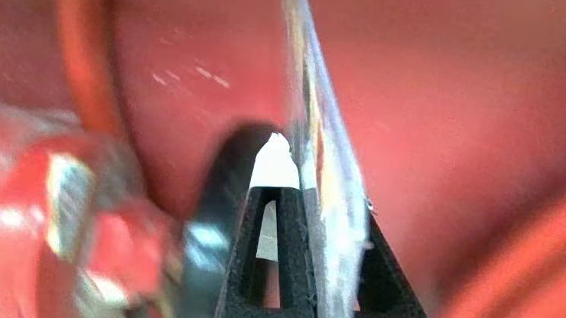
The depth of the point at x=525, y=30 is 204 millimetres.
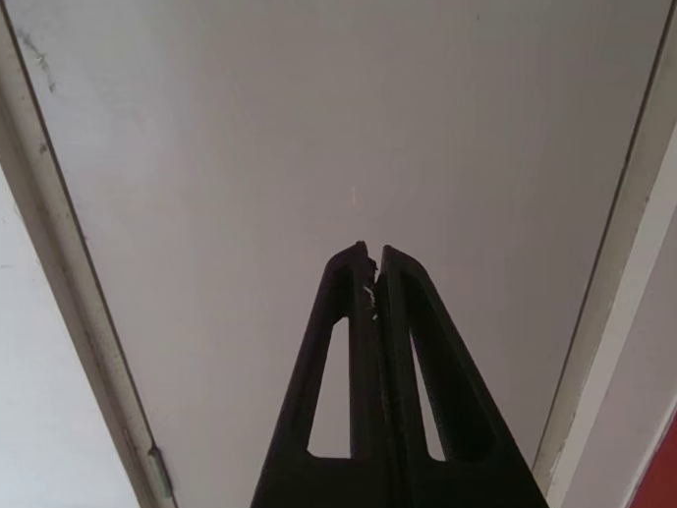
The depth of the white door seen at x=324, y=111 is 543 millimetres.
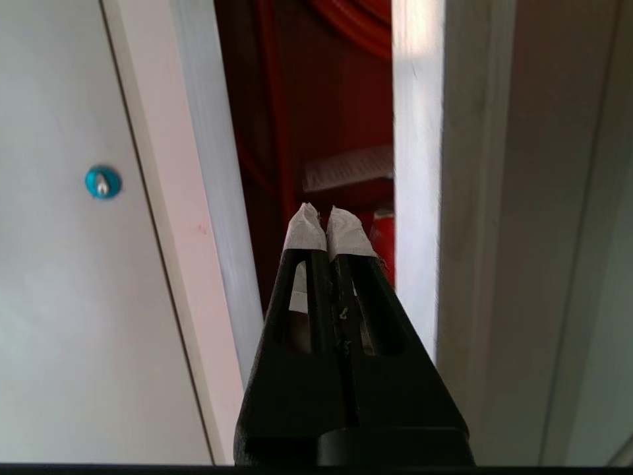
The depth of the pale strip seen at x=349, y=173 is 484 millimetres.
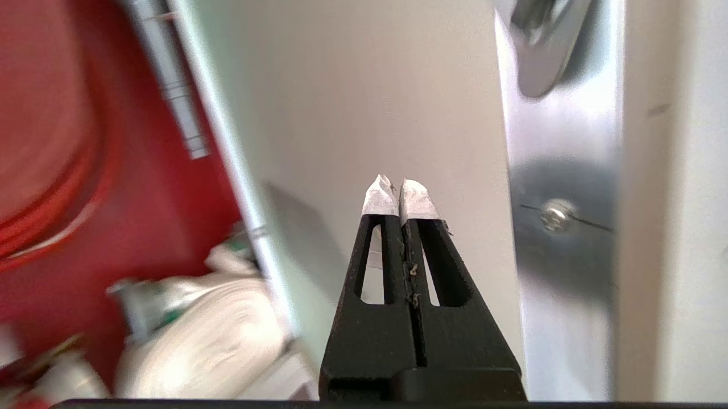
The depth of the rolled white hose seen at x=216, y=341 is 621 millimetres.
